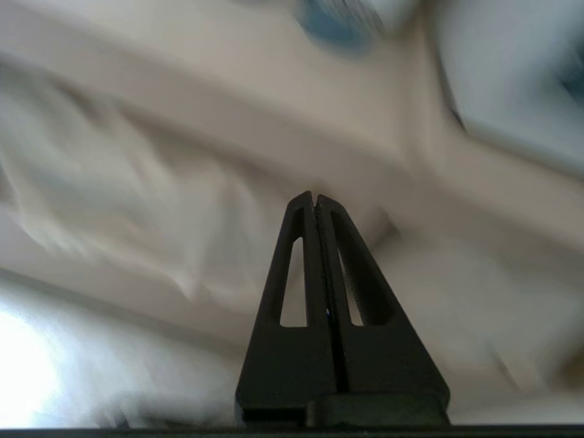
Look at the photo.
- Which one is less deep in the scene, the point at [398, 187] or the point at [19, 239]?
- the point at [398, 187]
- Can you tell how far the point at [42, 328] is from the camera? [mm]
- ~1036 millimetres
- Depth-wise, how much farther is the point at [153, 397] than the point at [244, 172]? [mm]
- ~273 millimetres
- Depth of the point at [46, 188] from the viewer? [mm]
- ~802 millimetres
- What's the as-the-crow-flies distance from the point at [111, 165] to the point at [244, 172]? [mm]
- ~267 millimetres
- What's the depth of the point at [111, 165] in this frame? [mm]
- ~773 millimetres
